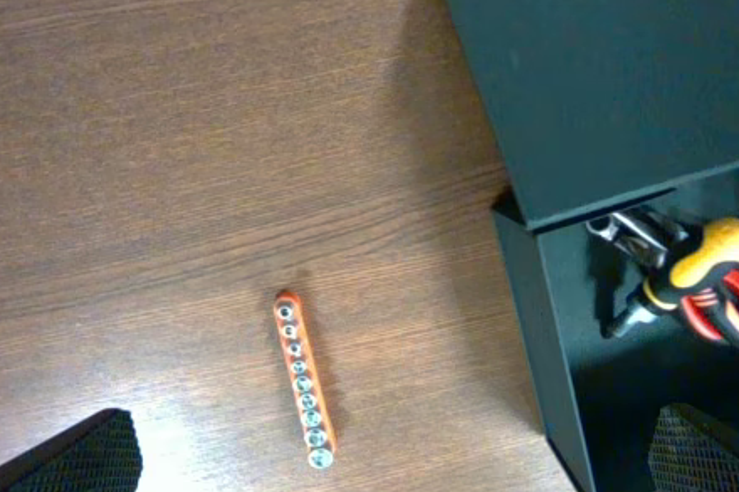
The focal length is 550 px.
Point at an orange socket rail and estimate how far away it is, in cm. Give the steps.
Location: (294, 340)
Opposite edges: (284, 291), (326, 467)
Apparent span = √((326 - 284)² + (467 - 291)²) = 181 px
Physical span ≈ 12.6 cm
Distance = focal length · physical span / apparent span = 550 · 12.6 / 181 = 38.3 cm
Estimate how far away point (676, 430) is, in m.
0.089
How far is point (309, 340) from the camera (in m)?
0.369
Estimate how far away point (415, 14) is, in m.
0.327
